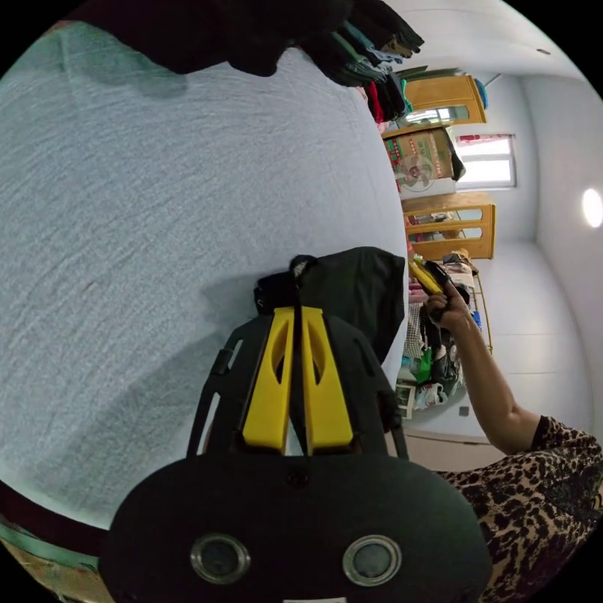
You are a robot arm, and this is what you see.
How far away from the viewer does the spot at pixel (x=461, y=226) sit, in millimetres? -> 2741 mm or so.
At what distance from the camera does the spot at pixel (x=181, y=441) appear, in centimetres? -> The spot at pixel (x=181, y=441) sits about 11.9 cm away.
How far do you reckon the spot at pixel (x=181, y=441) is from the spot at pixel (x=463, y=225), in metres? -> Straight line: 3.971 m.
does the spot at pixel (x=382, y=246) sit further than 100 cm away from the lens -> No.
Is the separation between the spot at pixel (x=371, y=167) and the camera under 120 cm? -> Yes.
